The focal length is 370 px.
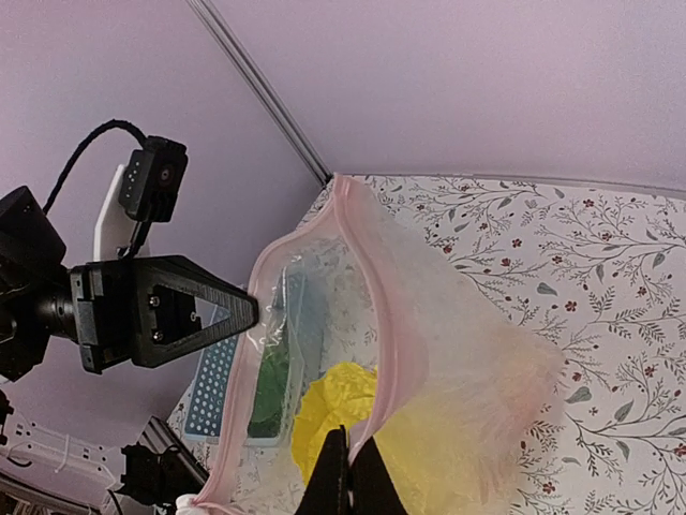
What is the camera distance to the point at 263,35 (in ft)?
2.15

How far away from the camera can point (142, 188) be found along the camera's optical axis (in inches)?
7.70

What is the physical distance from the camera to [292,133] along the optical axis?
2.817 feet

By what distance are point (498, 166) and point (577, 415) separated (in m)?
0.46

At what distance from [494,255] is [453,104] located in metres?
0.27

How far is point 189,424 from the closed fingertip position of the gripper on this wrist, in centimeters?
54.1

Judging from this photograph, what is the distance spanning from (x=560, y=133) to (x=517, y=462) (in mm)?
493

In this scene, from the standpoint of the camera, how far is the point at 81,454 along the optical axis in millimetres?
372

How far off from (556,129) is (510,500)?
0.54 metres

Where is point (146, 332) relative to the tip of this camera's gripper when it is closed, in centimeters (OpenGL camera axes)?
(-12.0, 0.7, -10.0)

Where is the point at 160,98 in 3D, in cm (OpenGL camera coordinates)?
(-36.5, 31.2, -61.6)

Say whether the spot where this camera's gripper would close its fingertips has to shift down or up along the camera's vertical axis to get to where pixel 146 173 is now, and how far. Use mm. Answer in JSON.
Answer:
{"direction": "up", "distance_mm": 102}

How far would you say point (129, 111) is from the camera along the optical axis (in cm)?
57.4

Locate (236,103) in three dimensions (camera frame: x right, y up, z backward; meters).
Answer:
(-0.243, 0.341, -0.749)

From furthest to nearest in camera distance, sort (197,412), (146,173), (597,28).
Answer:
(197,412)
(597,28)
(146,173)

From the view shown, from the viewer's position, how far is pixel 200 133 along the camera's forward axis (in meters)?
0.70

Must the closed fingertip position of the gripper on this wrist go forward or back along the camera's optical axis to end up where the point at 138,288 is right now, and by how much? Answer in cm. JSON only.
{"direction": "forward", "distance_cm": 10.0}

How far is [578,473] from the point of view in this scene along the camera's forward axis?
0.30m

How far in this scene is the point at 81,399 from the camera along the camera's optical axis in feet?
1.85

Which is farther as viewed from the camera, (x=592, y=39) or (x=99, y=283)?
(x=592, y=39)

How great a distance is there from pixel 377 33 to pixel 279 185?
0.45m

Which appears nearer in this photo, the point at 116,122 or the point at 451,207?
the point at 116,122

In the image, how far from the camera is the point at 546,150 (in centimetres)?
54.7

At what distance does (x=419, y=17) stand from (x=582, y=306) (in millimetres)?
484

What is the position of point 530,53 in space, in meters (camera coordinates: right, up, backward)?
(0.270, 0.294, -0.429)

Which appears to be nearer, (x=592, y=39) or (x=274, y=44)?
(x=592, y=39)

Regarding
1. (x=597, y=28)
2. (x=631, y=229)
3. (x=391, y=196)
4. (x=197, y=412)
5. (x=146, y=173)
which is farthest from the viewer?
(x=391, y=196)
